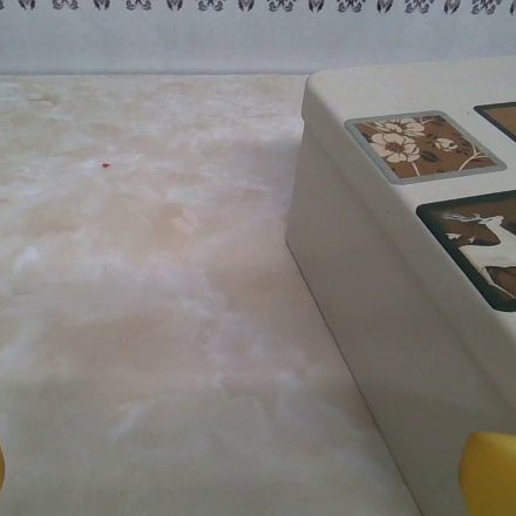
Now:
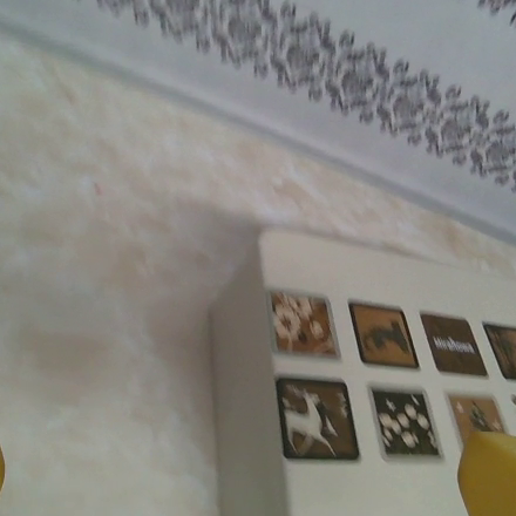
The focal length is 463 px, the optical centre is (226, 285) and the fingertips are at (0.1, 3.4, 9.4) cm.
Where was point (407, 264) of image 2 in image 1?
out of view
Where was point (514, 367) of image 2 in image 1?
out of view
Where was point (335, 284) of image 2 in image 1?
[441, 97]
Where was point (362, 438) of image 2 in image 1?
out of view
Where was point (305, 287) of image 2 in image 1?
[400, 110]
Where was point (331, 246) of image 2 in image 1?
[409, 67]
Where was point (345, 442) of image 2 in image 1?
out of view
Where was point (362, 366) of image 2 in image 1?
out of view
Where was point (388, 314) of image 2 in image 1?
out of view
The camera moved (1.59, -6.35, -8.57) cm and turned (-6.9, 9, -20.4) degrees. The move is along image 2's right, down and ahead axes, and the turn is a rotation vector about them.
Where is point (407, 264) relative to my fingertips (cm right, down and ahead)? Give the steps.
Match in image 1: out of view, so can't triangulate
Depth: about 29.7 cm
Right of the camera = (x - centre x) * depth / focal length = (407 - 226) * 29.7 / 463 = 11.6 cm
Down from the camera = (y - centre y) * depth / focal length = (264 - 285) * 29.7 / 463 = -1.3 cm
From the fingertips = (right, down, depth) - fingertips = (11.6, -1.3, 29.7) - (0.1, 3.4, 9.4) = (11.5, -4.7, 20.3) cm
Is that point where the fingertips would close? no
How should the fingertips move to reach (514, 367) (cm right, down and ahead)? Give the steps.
Match in image 1: out of view, so can't triangulate
Depth: about 28.1 cm
Right of the camera: about 17.7 cm
Down from the camera: about 5.1 cm
From the fingertips = (right, down, depth) - fingertips = (17.7, 5.1, 28.1) - (0.1, 3.4, 9.4) = (17.6, 1.7, 18.7) cm
Is that point where the fingertips would close? no
